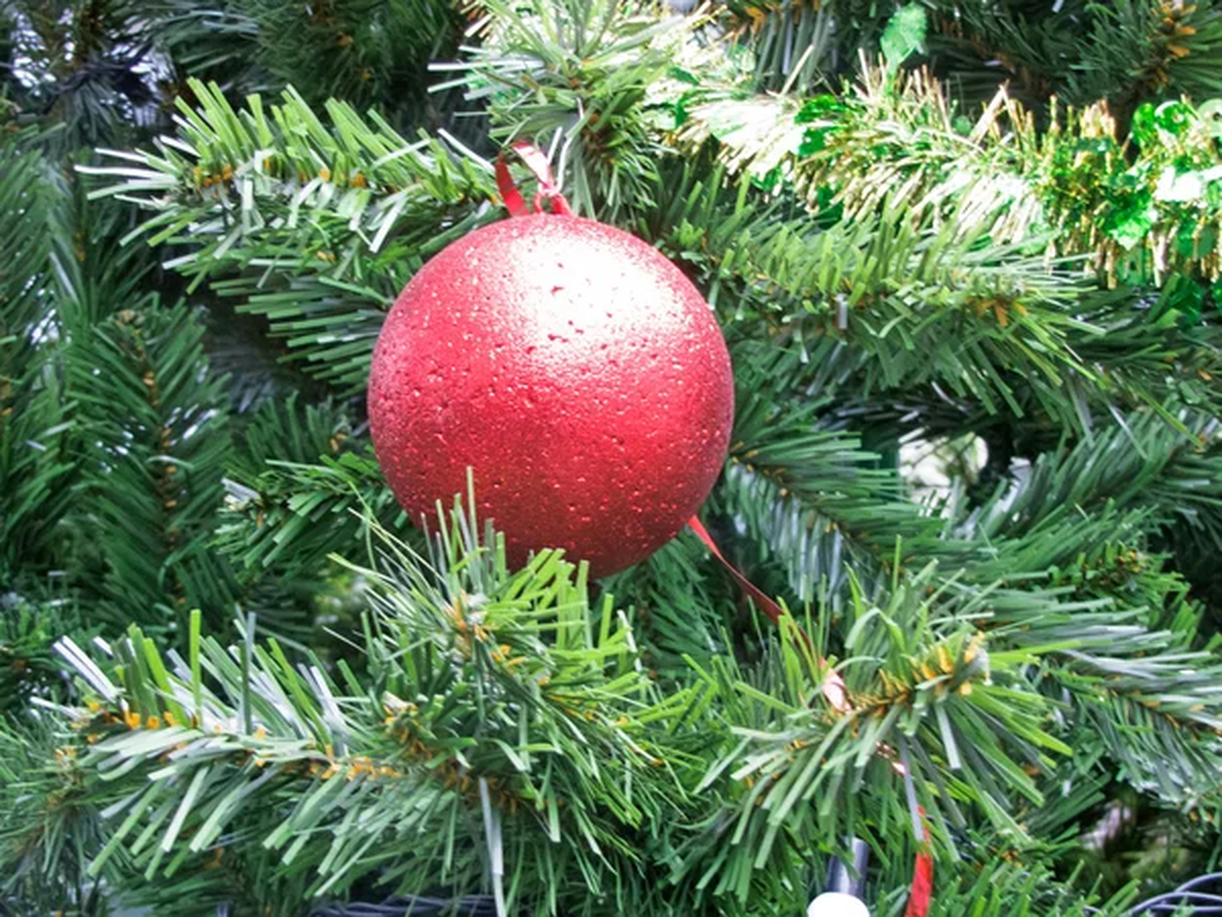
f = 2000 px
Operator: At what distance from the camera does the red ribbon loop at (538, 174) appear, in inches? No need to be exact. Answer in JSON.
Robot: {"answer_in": 18}
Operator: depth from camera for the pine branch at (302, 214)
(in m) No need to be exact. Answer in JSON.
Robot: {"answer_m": 0.46}
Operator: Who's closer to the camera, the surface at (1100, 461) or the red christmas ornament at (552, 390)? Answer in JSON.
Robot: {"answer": "red christmas ornament at (552, 390)"}
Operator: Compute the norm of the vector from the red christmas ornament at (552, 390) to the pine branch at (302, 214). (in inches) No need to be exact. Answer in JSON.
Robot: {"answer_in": 3}
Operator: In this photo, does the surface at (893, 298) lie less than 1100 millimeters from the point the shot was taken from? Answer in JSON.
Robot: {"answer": true}
